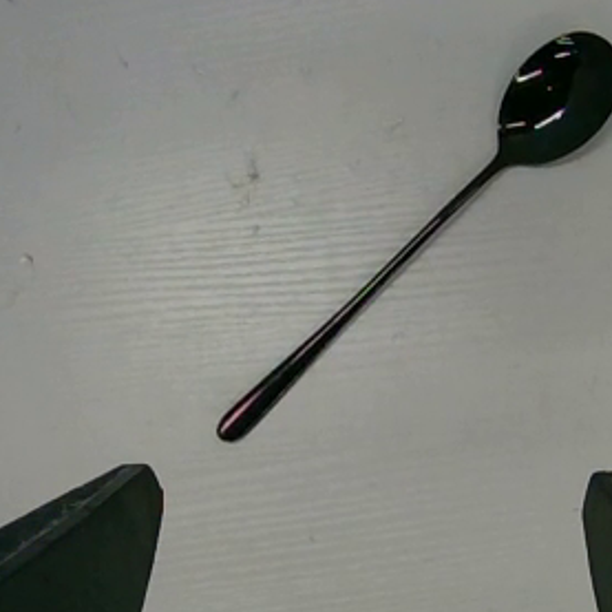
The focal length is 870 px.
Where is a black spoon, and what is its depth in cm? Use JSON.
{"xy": [560, 100], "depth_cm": 32.2}
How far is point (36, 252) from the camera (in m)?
0.341
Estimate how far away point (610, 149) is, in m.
0.337
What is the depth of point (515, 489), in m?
0.329
